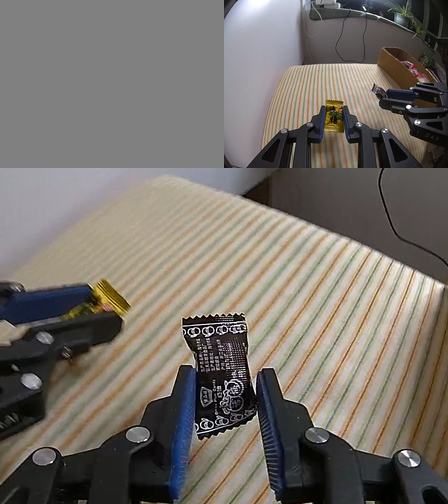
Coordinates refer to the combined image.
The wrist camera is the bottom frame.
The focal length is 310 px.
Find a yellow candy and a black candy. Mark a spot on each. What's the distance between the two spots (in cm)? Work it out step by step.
Yellow candy: at (113, 294), depth ≈ 16.4 cm
Black candy: at (218, 343), depth ≈ 12.7 cm
Difference across the image ≈ 6.2 cm
Depth difference = 16.4 - 12.7 = 3.7 cm
Distance = √(difference across the image² + depth difference²) = √(6.2² + 3.7²) = 7.2 cm
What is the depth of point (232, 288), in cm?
20.2
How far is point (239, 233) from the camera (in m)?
0.237
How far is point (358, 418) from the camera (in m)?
0.140
